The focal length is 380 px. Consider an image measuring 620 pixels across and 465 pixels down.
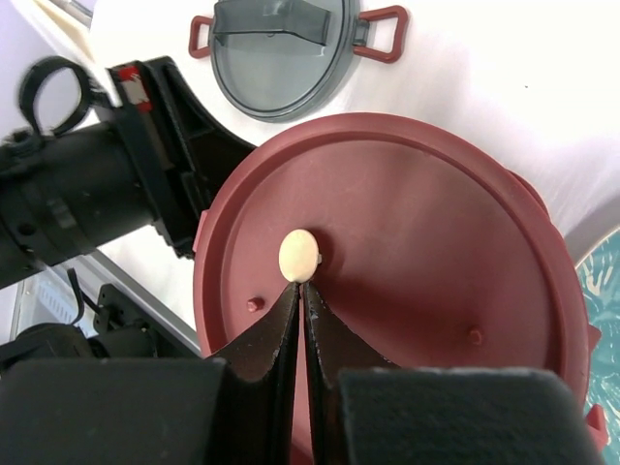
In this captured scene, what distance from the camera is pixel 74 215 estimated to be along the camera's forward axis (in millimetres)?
168

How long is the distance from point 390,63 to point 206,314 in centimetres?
22.4

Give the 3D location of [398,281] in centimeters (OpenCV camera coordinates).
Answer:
(3.0, 1.6, 13.0)

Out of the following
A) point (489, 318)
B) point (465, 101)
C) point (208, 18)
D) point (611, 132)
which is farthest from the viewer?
point (208, 18)

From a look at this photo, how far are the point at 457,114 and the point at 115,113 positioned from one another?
21.3 centimetres

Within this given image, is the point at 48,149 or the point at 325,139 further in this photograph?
the point at 48,149

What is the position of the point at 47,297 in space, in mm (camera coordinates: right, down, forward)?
(-394, 93, 565)

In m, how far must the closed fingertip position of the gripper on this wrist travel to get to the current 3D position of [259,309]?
0.024

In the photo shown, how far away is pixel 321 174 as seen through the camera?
0.141m

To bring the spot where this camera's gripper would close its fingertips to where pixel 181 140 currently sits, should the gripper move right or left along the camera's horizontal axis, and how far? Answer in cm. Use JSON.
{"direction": "left", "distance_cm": 5.6}

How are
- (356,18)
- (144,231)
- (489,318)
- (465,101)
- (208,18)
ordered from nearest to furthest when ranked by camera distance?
(489,318), (465,101), (356,18), (208,18), (144,231)

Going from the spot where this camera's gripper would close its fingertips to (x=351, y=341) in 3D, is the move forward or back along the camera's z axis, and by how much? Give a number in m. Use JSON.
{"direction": "back", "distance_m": 0.061}

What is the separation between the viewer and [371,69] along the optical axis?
11.34 inches

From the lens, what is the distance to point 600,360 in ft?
0.721

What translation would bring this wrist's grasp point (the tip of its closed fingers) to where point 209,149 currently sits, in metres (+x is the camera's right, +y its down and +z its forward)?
(-0.048, -0.065, 0.048)

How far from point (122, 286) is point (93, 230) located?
32.6cm

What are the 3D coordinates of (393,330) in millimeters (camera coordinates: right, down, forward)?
(29, 33, 133)

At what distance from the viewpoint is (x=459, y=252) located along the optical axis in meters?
0.119

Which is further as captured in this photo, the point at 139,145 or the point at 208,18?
the point at 208,18

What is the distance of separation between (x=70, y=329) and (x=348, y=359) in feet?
1.219

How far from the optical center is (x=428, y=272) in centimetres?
12.5

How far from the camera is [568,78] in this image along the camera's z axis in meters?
0.228

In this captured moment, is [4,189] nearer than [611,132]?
Yes

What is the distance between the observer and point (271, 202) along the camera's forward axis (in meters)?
0.154

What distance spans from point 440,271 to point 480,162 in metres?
0.037

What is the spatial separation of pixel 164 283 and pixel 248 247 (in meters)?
0.310

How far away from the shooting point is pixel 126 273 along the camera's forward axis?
0.474 meters
